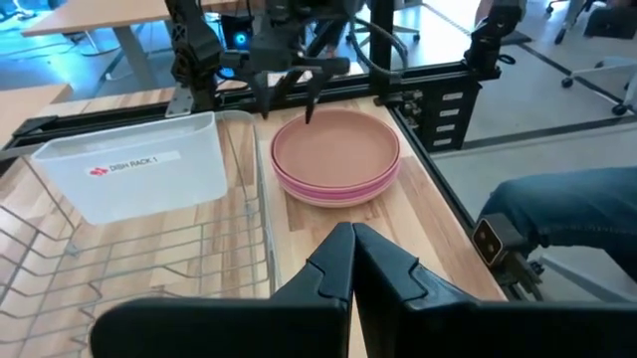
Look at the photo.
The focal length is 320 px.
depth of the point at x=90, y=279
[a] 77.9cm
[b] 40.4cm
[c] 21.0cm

[b] 40.4cm

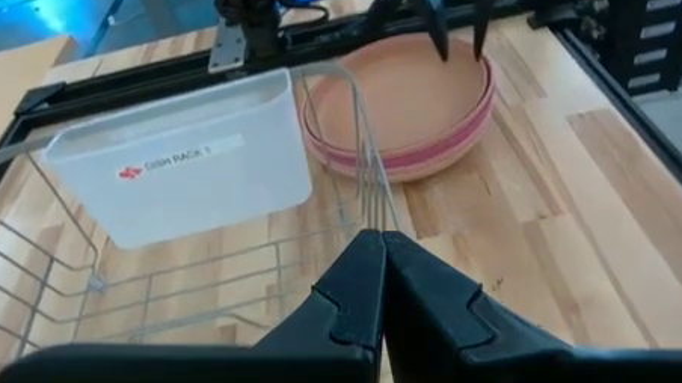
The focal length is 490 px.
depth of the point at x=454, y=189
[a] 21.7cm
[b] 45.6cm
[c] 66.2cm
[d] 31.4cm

[b] 45.6cm

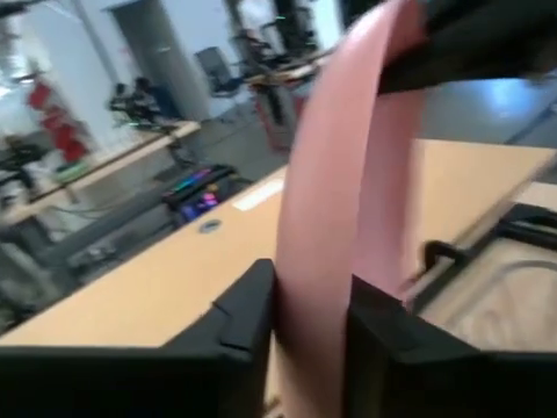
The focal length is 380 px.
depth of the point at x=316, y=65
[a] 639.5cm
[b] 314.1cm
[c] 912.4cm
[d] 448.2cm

[b] 314.1cm

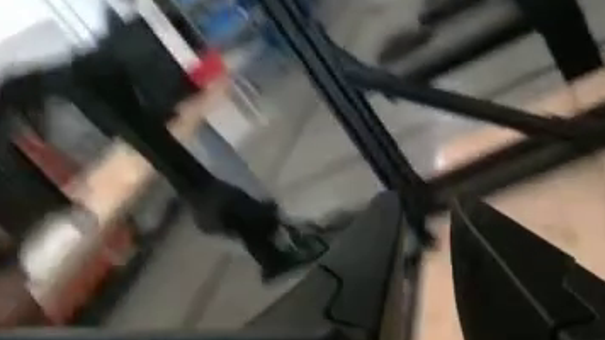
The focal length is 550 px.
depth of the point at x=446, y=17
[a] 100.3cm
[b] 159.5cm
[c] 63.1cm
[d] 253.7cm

[a] 100.3cm

